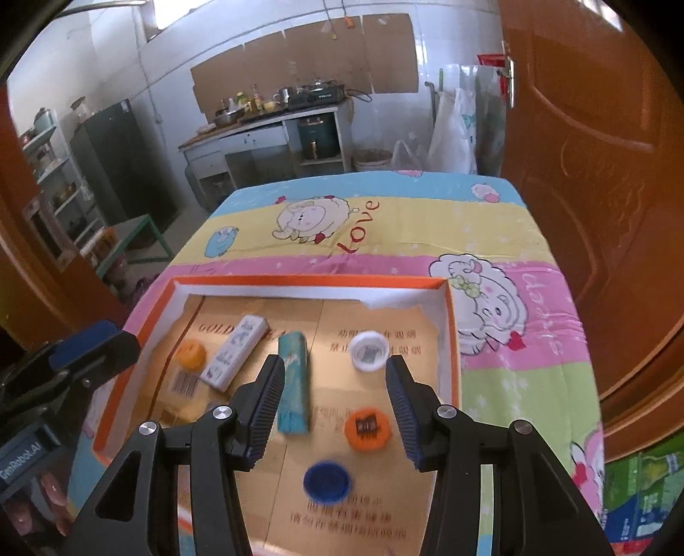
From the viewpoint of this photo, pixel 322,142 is 58 inches away.
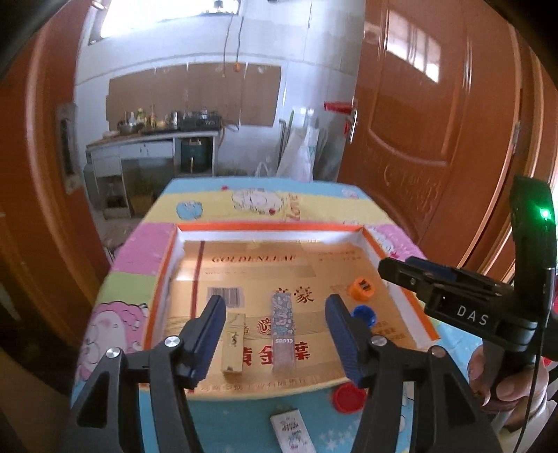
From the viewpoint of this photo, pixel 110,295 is 8 inches away.
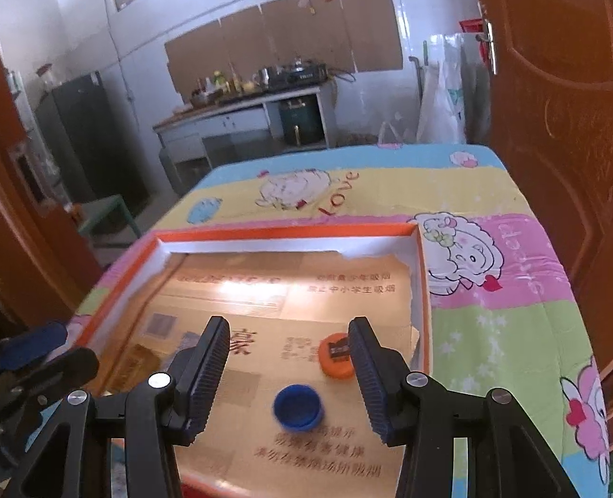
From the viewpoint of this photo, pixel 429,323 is 7 inches away.
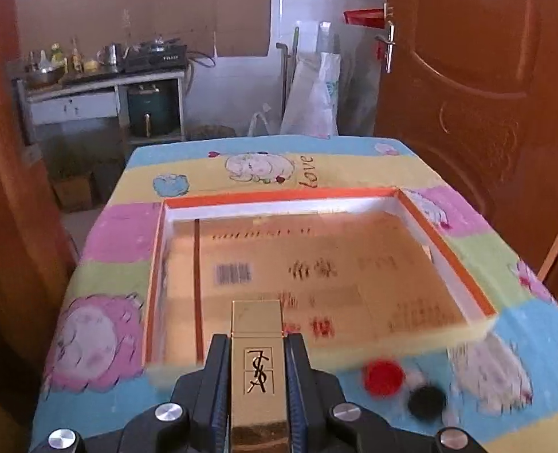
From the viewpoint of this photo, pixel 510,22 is 21 inches away.
